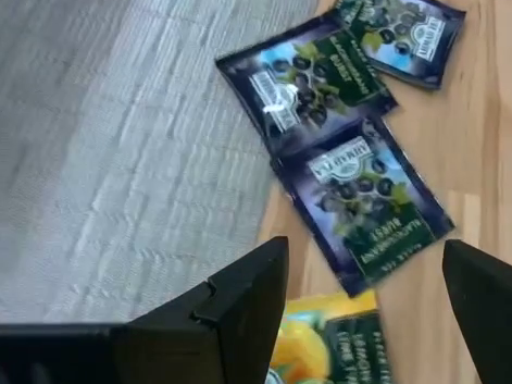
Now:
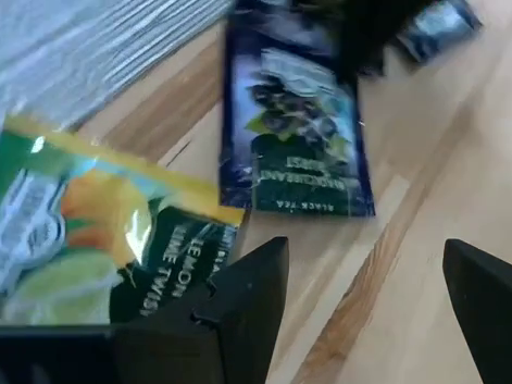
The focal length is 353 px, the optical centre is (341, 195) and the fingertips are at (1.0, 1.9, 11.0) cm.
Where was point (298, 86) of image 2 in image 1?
[348, 172]
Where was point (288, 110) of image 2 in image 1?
[351, 198]
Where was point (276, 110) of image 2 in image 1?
[344, 205]
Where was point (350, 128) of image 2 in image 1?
[399, 168]
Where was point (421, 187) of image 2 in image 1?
[487, 188]
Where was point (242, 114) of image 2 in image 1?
[326, 227]
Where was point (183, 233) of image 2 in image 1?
[345, 334]
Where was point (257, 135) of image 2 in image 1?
[343, 235]
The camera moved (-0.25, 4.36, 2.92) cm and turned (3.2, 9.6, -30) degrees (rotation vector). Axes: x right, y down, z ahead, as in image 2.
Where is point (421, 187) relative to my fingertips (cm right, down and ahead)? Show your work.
Match in image 1: (487, 188)
Lens distortion: small
Without the rotation = (487, 188) rotated by (-3.2, -9.6, 30) degrees = (405, 263)
Shift in y = 263 - 187 = 76 px
Pixels from centre = 263 - 195 = 68 px
Depth = (focal length * move down - pixels from centre * move ahead) / shift = (353 * 4.36 - 68 * 2.92) / 76 = (1539.08 - 198.56) / 76 = 1340.52 / 76 = 17.6 cm
Right of the camera = (x - centre x) * depth / focal length = (421 - 341) * 17.6 / 353 = 4.0 cm
Down from the camera = (y - centre y) * depth / focal length = (187 - 195) * 17.6 / 353 = -0.4 cm
Offset = (right, down, depth) - fingertips = (4.0, -0.4, 17.6) - (1.0, 1.9, 11.0) = (3.0, -2.3, 6.6) cm
Between the fingers? no
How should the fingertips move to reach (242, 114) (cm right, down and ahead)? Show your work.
Match in image 1: (326, 227)
Lens distortion: small
Without the rotation = (326, 227) rotated by (-3.2, -9.6, 30) degrees = (248, 220)
Shift in y = 220 - 114 = 106 px
Pixels from centre = 220 - 195 = 25 px
Depth = (focal length * move down - pixels from centre * move ahead) / shift = (353 * 4.36 - 25 * 2.92) / 106 = (1539.08 - 73) / 106 = 1466.08 / 106 = 13.8 cm
Right of the camera = (x - centre x) * depth / focal length = (242 - 341) * 13.8 / 353 = -3.9 cm
Down from the camera = (y - centre y) * depth / focal length = (114 - 195) * 13.8 / 353 = -3.2 cm
Offset = (right, down, depth) - fingertips = (-3.9, -3.2, 13.8) - (1.0, 1.9, 11.0) = (-4.9, -5.1, 2.8) cm
Between the fingers? no
